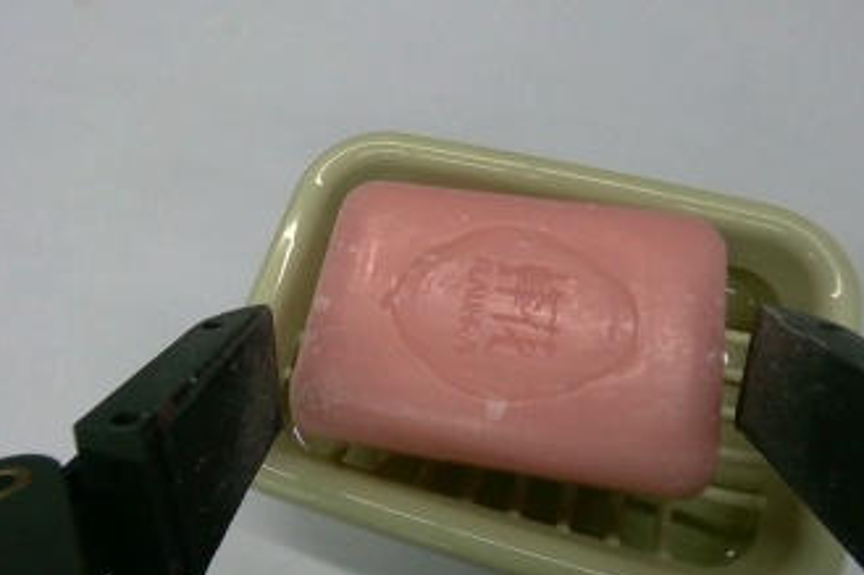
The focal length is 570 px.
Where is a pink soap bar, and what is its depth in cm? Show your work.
Position in the image: (513, 332)
Edges: (309, 307), (721, 362)
Size in pixels = √((721 - 309)² + (362 - 307)²) = 416 px
Real size ≈ 7.5 cm
Depth = focal length · real size / size in pixels = 570 · 7.5 / 416 = 10.3 cm
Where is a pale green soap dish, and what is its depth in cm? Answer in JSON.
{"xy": [723, 557], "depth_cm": 10.8}
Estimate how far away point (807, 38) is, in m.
0.174
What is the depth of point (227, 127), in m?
0.181
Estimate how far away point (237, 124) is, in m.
0.181
